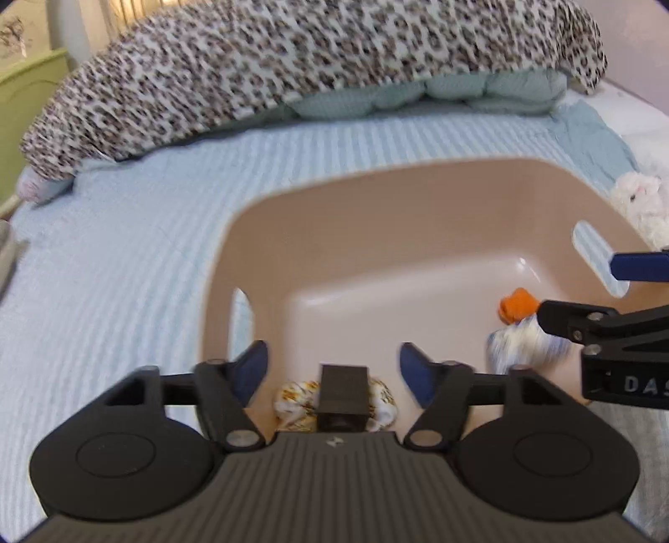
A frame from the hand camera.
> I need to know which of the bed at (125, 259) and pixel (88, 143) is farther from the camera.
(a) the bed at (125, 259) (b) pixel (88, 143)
b
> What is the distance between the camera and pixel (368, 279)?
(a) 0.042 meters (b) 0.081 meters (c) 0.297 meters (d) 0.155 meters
c
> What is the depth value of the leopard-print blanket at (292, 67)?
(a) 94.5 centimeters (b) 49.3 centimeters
b
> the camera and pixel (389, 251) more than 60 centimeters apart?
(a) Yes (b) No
b
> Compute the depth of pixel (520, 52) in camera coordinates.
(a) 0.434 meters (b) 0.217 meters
a
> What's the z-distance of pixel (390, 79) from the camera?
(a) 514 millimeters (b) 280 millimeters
a
